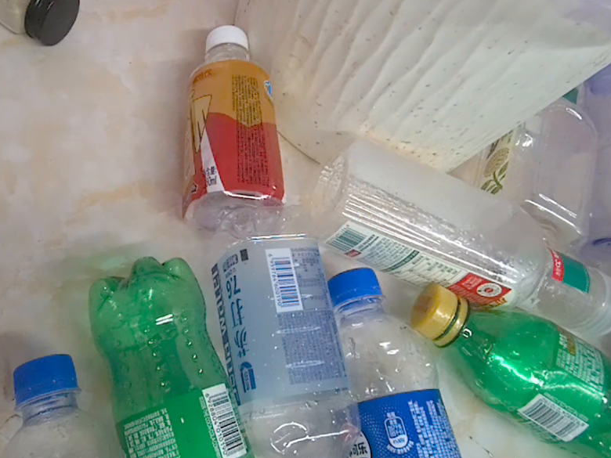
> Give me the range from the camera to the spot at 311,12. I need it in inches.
11.9 inches
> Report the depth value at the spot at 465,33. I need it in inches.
10.6 inches
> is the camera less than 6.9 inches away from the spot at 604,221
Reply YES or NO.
NO
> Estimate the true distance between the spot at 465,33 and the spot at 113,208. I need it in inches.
8.4 inches
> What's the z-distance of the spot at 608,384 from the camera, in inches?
13.3 inches
